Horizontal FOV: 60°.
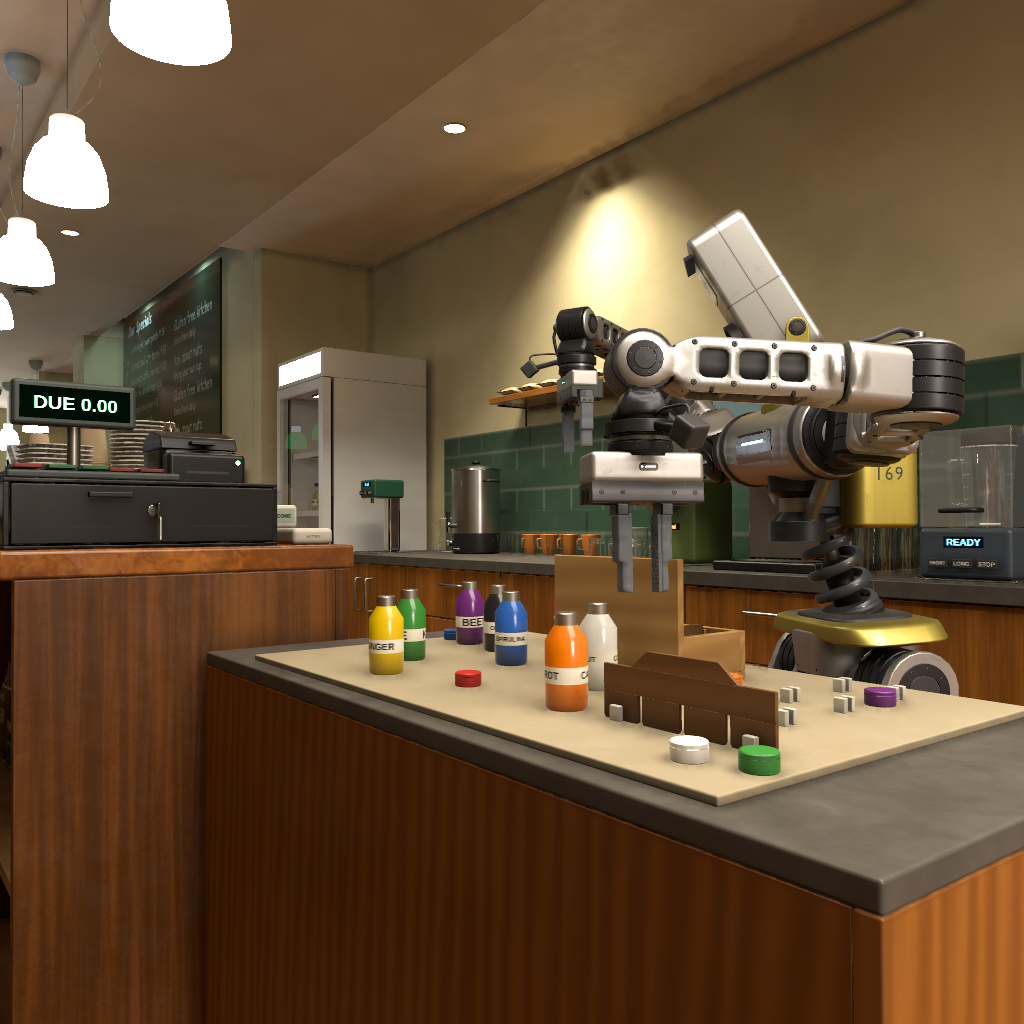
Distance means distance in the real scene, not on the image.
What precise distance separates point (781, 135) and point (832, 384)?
2.610 m

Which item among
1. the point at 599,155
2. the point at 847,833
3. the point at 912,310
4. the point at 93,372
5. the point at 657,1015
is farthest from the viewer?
the point at 93,372

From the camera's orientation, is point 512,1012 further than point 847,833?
Yes

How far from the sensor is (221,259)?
219.96 inches

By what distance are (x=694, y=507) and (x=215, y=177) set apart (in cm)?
273.2

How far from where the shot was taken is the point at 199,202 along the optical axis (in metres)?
4.360

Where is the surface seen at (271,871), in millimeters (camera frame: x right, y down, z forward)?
(-302, 452, 1120)

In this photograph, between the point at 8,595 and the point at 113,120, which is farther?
the point at 113,120

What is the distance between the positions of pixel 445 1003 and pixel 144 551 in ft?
2.586

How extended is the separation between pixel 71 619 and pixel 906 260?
99.18 inches

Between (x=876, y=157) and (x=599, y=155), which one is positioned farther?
(x=599, y=155)

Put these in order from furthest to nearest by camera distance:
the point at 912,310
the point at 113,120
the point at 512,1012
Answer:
the point at 113,120 → the point at 912,310 → the point at 512,1012

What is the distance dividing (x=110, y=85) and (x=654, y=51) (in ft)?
6.345

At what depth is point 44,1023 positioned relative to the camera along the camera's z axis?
1.208 m

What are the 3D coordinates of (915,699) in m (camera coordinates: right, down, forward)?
(0.407, 0.189, 0.899)

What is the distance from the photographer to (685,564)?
2861 millimetres

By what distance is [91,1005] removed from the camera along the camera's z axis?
1.244 metres

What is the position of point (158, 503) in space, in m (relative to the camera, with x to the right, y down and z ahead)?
(-0.515, -0.012, 1.298)

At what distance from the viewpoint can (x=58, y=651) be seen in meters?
1.225

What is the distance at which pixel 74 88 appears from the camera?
333.3 cm

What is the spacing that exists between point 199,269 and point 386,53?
3392 millimetres

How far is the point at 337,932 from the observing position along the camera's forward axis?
970 mm

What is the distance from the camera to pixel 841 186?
9.513 feet
